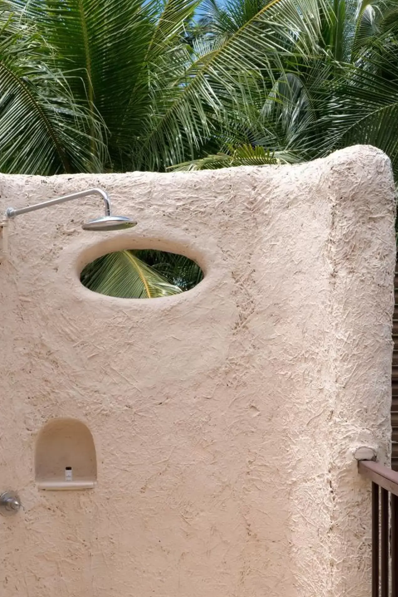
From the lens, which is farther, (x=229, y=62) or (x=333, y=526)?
(x=229, y=62)

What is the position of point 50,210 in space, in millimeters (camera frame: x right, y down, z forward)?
(-778, -459, 4025)

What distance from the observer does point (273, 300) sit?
401cm

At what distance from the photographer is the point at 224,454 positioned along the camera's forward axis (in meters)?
3.98

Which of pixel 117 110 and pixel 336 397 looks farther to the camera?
pixel 117 110

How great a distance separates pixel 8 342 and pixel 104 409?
1.97ft

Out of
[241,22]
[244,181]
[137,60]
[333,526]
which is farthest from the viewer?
[241,22]

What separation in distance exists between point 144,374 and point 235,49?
4517 mm

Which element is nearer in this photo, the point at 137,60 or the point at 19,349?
the point at 19,349

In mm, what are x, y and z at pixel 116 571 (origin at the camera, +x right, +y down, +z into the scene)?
(-427, 1418, 3932)

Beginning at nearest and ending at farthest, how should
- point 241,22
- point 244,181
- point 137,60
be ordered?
1. point 244,181
2. point 137,60
3. point 241,22

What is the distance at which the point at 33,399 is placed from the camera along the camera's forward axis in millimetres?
3943

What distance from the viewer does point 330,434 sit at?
3.54 metres

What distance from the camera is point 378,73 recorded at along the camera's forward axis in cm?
703

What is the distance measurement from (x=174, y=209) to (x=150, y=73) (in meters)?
3.61

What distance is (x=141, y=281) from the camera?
5.83 metres

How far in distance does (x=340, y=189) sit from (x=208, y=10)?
7.45 meters

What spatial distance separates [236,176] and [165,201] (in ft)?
1.29

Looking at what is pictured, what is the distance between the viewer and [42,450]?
413 cm

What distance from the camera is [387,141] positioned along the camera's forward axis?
690cm

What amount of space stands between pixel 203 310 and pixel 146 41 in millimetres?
3690

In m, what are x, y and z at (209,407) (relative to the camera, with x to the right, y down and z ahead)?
(0.05, 0.57, 4.00)

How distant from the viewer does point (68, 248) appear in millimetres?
4019
